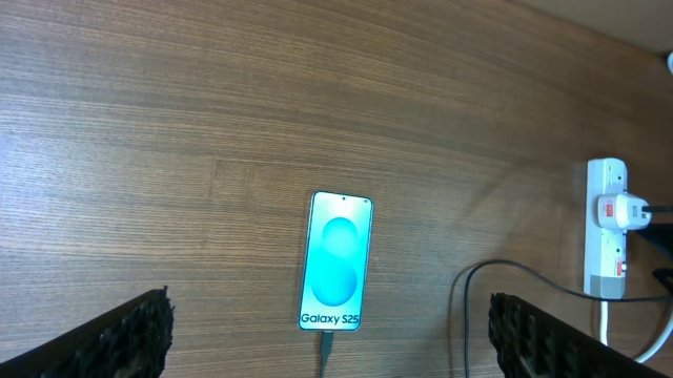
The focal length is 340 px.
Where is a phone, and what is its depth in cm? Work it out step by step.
Position in the image: (342, 211)
Opposite edges: (328, 328), (343, 195)
Size in the image = √((343 - 328)² + (328 - 195)²) = 134 px
Actual size ≈ 14.3 cm
Distance = focal length · actual size / size in the image = 340 · 14.3 / 134 = 36.3 cm
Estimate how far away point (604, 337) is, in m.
0.498
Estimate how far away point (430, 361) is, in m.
0.407
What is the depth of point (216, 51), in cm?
34.8
